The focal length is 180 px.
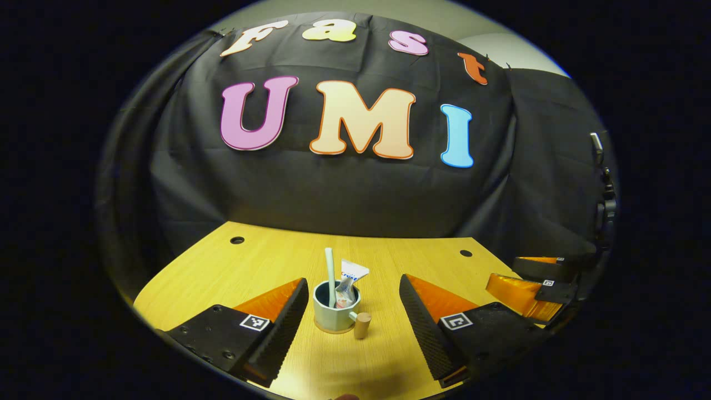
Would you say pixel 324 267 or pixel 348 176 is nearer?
pixel 324 267

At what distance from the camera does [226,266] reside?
1.151 ft

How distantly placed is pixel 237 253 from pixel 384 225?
511mm

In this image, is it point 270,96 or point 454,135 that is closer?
point 270,96

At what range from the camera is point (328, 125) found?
0.495 m

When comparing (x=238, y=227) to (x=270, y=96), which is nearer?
(x=270, y=96)

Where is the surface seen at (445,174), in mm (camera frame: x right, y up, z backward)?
(327, 120, -579)

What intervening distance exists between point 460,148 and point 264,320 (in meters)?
0.722

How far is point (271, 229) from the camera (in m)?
0.607

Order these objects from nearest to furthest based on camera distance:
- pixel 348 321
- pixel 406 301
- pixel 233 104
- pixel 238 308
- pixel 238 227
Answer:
pixel 238 308 → pixel 406 301 → pixel 348 321 → pixel 233 104 → pixel 238 227

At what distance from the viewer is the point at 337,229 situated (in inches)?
25.03

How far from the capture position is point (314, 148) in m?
0.518

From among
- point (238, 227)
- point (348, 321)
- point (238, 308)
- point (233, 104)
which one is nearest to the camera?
point (238, 308)

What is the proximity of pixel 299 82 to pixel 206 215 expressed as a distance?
2.151ft

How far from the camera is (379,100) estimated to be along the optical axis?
48.0 centimetres

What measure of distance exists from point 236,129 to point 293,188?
1.054 ft

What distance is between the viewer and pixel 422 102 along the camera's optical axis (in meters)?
0.491

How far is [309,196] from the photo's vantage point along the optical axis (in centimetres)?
58.1

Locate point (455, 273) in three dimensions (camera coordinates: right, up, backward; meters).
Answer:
(0.313, -0.248, -0.453)

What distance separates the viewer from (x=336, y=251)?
533mm

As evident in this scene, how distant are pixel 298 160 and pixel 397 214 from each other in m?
0.399

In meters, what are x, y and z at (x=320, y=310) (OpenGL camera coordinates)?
(-0.053, -0.185, -0.223)

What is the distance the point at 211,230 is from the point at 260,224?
0.769 feet
